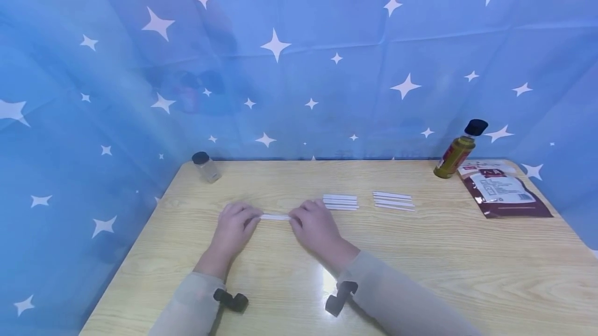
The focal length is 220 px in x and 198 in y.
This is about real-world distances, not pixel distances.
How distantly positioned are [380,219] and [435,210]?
0.135 metres

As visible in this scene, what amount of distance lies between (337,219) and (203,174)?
0.398 meters

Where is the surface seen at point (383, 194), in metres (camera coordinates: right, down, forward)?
(0.236, 0.076, 0.573)

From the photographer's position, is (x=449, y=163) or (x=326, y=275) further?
(x=449, y=163)

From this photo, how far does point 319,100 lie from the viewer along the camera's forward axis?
53.9cm

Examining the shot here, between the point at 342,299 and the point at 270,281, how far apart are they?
0.147 m

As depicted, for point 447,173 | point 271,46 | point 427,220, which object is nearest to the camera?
point 271,46

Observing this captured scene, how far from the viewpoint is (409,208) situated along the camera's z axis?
0.538 meters

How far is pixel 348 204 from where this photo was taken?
1.844ft

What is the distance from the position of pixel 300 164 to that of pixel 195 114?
341 mm

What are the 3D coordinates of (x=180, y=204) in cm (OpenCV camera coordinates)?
(-31.5, 11.2, 61.7)

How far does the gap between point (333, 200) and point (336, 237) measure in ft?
0.426

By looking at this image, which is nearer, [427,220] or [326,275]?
[326,275]

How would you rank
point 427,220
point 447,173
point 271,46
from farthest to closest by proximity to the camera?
1. point 447,173
2. point 427,220
3. point 271,46

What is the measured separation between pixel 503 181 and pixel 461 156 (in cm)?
13.6

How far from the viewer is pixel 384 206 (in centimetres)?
55.1

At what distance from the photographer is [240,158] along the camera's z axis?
71.7 cm

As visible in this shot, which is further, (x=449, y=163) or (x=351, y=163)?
(x=351, y=163)

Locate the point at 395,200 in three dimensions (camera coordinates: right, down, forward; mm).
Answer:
(261, 90, 559)

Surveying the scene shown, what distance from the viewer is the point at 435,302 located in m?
0.382

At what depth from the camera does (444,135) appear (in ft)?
1.881

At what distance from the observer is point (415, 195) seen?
561mm

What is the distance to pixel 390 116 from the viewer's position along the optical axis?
55.6cm
